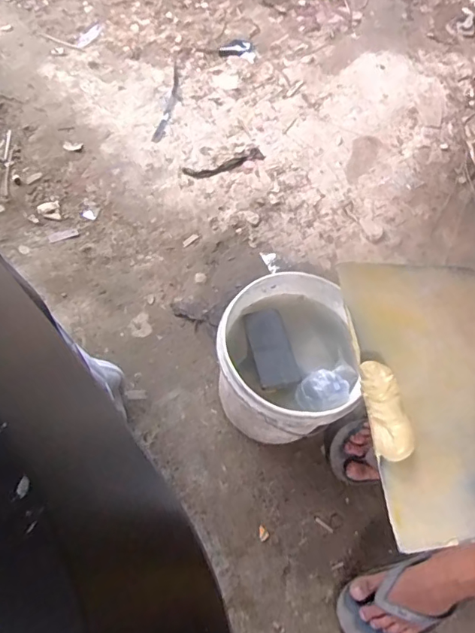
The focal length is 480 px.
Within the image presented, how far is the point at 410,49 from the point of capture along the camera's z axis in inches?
57.96

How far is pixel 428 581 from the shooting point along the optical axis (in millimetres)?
802

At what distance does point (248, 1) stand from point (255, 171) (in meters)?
0.723

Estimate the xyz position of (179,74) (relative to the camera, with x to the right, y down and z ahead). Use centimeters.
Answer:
(-17.0, -70.6, 139.0)

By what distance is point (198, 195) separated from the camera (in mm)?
1193

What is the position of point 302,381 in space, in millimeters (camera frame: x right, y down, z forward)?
(109, 109, 796)

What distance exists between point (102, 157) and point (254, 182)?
394 millimetres

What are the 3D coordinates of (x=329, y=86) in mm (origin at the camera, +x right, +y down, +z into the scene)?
(269, -674, 1390)

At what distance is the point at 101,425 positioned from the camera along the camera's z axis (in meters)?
0.760

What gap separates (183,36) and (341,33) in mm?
495

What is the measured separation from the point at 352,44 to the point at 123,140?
0.790 meters

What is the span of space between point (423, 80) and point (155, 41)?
815 millimetres

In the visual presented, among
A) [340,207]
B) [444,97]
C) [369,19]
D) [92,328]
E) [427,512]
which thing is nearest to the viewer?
[427,512]

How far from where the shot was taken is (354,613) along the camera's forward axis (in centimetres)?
80.8

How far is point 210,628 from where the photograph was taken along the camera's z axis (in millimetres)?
663

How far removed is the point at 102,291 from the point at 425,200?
0.818 metres

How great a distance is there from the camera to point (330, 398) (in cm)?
74.5

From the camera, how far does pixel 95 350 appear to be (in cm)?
98.5

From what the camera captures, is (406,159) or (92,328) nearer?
(92,328)

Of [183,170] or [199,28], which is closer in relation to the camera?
[183,170]

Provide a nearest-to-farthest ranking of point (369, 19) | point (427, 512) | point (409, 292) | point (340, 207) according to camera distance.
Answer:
point (427, 512) < point (409, 292) < point (340, 207) < point (369, 19)

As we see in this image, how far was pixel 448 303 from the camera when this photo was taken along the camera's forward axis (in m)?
0.215

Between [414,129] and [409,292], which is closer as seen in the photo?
[409,292]
